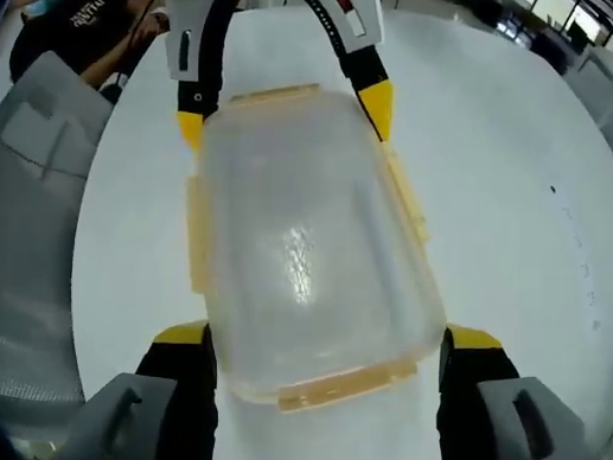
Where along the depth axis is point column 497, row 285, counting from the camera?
Roughly 17.2 cm from the viewpoint.
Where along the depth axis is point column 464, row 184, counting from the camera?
Roughly 20.7 cm from the viewpoint.
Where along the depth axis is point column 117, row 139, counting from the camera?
Roughly 23.1 cm from the viewpoint.
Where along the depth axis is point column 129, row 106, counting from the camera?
Roughly 25.3 cm from the viewpoint.
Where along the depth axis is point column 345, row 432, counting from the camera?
Roughly 13.7 cm from the viewpoint.
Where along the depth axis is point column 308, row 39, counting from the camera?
Roughly 29.4 cm from the viewpoint.
